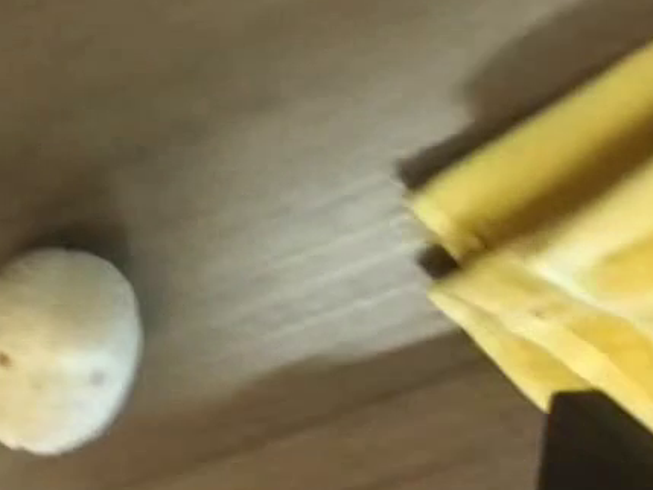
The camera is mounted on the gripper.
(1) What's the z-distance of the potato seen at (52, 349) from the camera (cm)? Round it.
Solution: 24 centimetres
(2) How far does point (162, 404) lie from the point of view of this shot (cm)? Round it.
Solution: 29 centimetres
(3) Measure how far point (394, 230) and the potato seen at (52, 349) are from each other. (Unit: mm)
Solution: 81 millimetres
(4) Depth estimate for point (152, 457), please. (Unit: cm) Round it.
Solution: 30 centimetres
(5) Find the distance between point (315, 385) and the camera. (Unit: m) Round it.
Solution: 0.29 metres
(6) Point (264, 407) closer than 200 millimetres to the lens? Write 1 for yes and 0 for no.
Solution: 0
